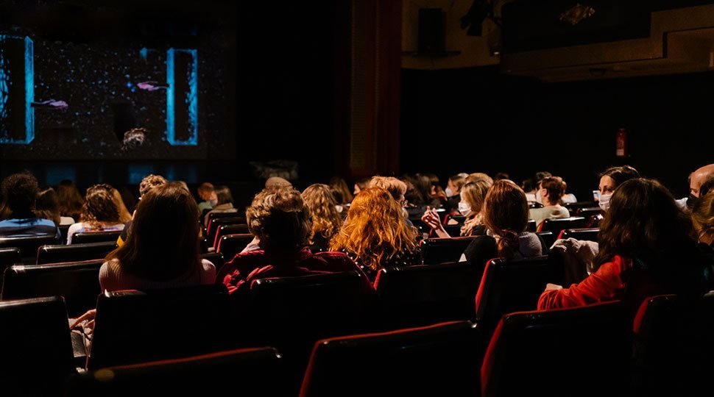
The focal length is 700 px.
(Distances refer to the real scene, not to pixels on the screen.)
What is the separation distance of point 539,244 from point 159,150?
964 cm

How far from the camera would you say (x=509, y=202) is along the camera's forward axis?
301 cm

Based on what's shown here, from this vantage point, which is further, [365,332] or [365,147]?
[365,147]

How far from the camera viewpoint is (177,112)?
38.6 ft

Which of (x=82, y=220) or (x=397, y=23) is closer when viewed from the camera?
(x=82, y=220)

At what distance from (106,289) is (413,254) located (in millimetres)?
1324

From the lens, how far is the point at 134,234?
7.37ft

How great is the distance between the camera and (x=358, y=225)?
9.83ft

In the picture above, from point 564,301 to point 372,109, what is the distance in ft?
31.0

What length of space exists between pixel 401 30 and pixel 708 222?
1017 centimetres

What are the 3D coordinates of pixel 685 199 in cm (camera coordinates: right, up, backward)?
(215, -1, -456)

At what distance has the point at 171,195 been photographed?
2.25 meters

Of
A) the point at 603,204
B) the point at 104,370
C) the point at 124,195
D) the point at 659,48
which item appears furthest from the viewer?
the point at 659,48

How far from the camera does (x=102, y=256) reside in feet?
10.6

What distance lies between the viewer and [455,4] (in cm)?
1331

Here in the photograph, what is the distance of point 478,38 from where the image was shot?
13.1 meters

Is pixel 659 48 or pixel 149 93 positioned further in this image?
pixel 149 93

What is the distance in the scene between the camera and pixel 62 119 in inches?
431

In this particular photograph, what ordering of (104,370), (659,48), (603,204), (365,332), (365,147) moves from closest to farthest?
(104,370), (365,332), (603,204), (659,48), (365,147)

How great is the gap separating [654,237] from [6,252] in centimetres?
252

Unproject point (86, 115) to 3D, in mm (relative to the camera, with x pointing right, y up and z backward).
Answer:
(-4317, 1322, -11133)

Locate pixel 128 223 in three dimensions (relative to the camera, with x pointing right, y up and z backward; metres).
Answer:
(-1.18, -0.13, -3.60)

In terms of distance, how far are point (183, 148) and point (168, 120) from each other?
21.6 inches
